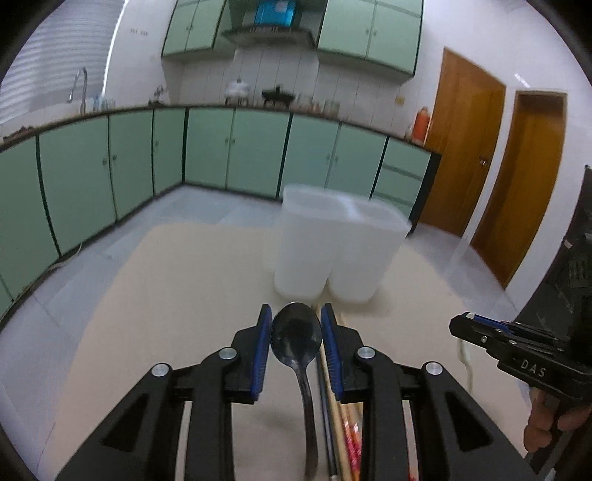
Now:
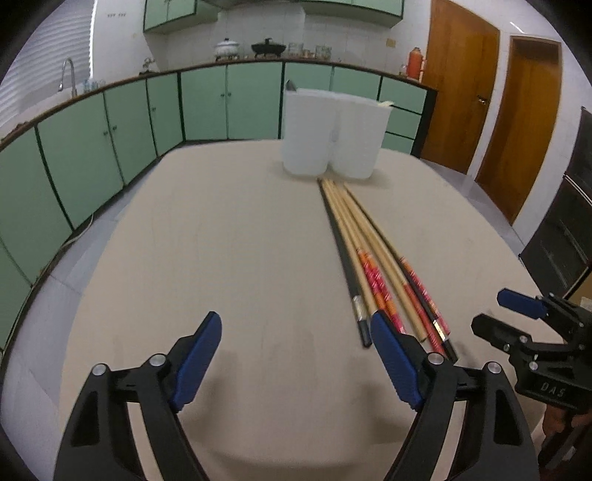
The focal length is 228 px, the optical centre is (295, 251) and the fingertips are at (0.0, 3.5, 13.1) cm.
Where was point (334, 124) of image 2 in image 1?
[340, 248]
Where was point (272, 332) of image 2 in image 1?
out of view
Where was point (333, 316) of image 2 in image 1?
out of view
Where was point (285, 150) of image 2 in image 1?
[278, 265]
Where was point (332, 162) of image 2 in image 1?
[330, 280]
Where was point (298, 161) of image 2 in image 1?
[292, 281]
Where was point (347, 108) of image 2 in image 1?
[354, 230]
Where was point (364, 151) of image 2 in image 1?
[367, 273]
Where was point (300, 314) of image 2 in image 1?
out of view
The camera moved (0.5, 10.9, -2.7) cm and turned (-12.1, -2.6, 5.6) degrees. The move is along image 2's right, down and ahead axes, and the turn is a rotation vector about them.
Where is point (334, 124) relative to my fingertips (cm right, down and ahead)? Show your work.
Match in image 1: (340, 248)
Lens distortion: too large to triangulate
Depth by eye ~ 26.4 cm
Right of the camera ~ 5.2 cm
Down from the camera ~ -16.9 cm
Offset = (right, down, depth) - fingertips = (5.2, -16.9, 26.4) - (0.0, 3.5, 13.1) = (5.2, -20.4, 13.3) cm
Between the fingers? no
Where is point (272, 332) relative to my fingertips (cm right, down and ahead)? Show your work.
Match in image 1: out of view, so can't triangulate
Depth by eye ~ 15.1 cm
Right of the camera ~ -1.6 cm
Down from the camera ~ 5.6 cm
Offset = (right, down, depth) - fingertips = (-1.6, 5.6, 15.1) - (0.0, 3.5, 13.1) = (-1.6, 2.1, 2.0) cm
Between the fingers? no
